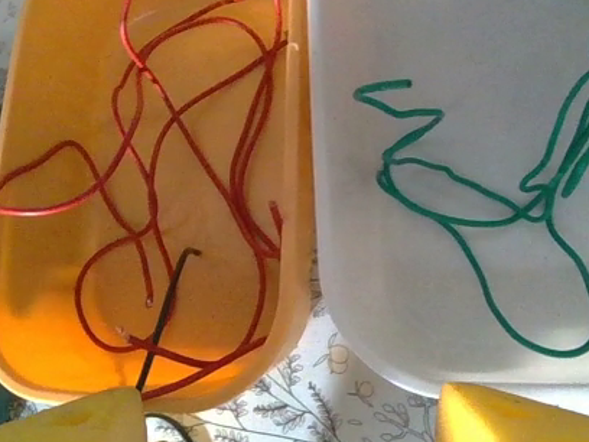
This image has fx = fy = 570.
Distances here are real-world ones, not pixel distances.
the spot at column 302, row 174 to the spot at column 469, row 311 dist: 9.9 centimeters
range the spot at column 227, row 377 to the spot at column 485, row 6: 21.8 centimeters
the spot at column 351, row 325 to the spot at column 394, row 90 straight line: 13.5 centimeters
